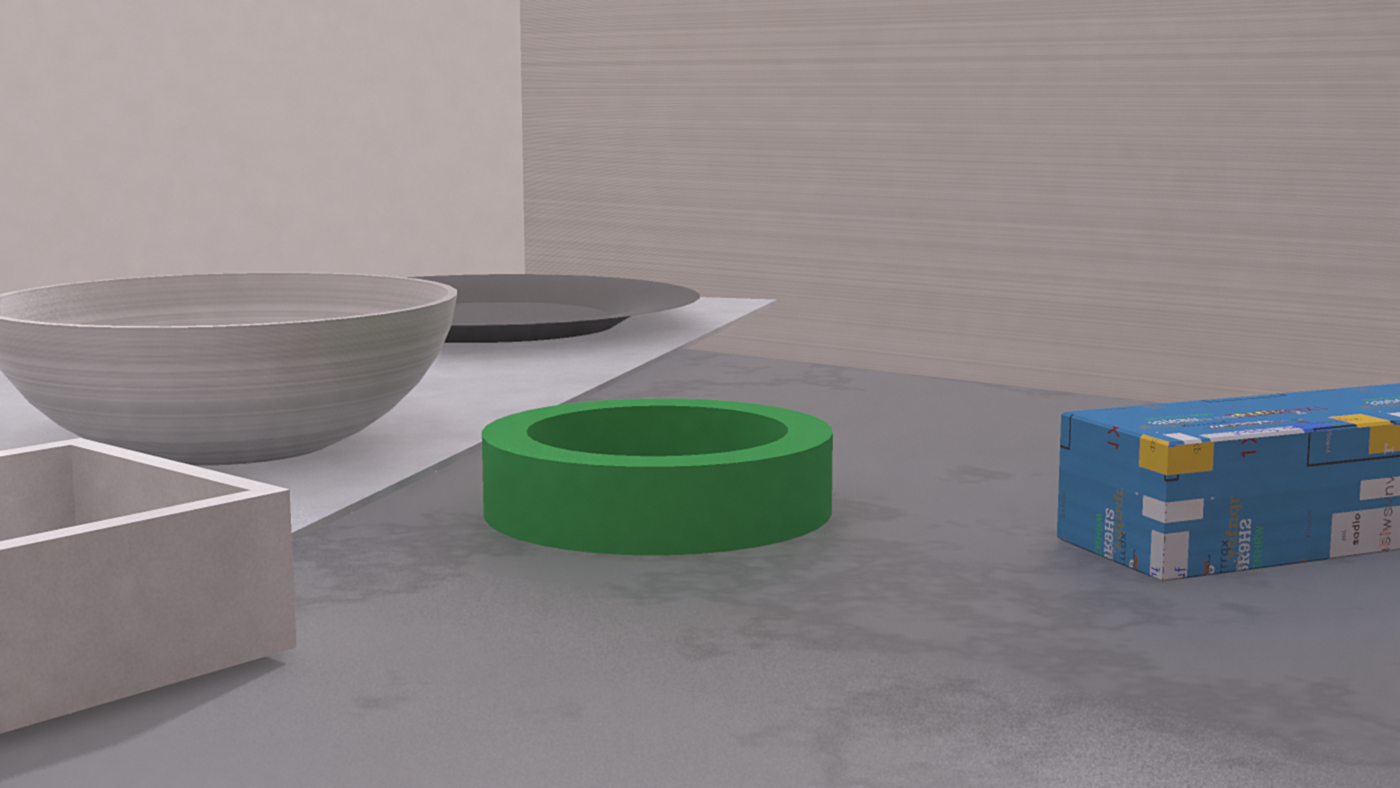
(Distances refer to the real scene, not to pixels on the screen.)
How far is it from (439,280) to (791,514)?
1.760 feet

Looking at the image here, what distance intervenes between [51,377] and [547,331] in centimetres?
32.6

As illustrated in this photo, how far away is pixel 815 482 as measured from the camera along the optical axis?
1.580 feet

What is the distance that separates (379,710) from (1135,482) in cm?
20.2

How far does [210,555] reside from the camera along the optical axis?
14.01 inches

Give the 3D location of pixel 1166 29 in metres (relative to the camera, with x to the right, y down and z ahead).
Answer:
(0.254, -0.198, 0.943)

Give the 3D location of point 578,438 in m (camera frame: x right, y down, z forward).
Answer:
(-0.037, 0.014, 0.534)

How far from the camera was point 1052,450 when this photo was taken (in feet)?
1.938

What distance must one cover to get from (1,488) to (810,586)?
193 mm

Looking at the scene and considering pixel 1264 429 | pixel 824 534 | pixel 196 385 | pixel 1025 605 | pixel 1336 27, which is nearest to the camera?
pixel 1025 605

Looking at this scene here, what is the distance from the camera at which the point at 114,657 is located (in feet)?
1.121

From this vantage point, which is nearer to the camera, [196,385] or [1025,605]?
[1025,605]

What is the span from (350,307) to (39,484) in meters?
0.244

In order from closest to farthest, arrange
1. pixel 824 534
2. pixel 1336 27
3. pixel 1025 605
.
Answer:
pixel 1025 605 < pixel 824 534 < pixel 1336 27

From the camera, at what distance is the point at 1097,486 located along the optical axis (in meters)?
0.455

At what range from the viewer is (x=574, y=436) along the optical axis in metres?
0.532

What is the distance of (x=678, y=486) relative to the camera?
17.94 inches

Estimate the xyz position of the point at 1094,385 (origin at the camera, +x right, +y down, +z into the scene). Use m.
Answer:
(0.227, -0.005, 0.998)

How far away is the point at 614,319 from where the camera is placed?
84.6cm

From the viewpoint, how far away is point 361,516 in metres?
0.501

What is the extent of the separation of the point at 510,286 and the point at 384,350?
0.427 meters
